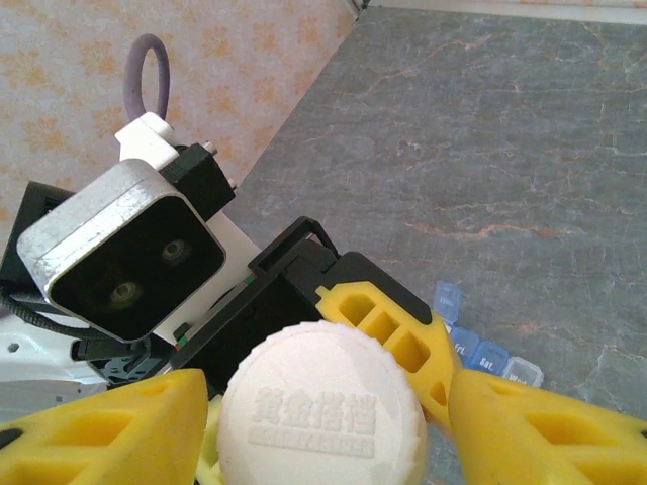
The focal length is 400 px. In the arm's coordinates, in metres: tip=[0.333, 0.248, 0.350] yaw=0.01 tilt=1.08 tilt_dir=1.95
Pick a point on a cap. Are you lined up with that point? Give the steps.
Cap: at (321, 409)
Spot straight below the gripper: (329, 387)
Gap right in the image ≈ 0.007 m (measured parallel to the ground, though from here the point appears left of the landing spot)
Gap up in the image ≈ -0.007 m
Image right, in the arm's axes = (cos(yaw), sin(yaw)) = (cos(0.01), sin(0.01)) = (1.000, 0.010)
Image up, in the arm's axes = (-sin(yaw), cos(yaw)) = (-0.010, 1.000)
Move = gap right × image right + gap up × image up = 0.007 × (1.000, 0.010) + (-0.007) × (-0.010, 1.000) = (0.007, -0.007) m
New position = tip + move = (0.333, 0.248) + (0.007, -0.007) = (0.340, 0.241) m
Length of the move = √(0.007² + (-0.007)²) = 0.010 m
Lined up (within 0.02 m)? 0.010 < 0.02, so yes
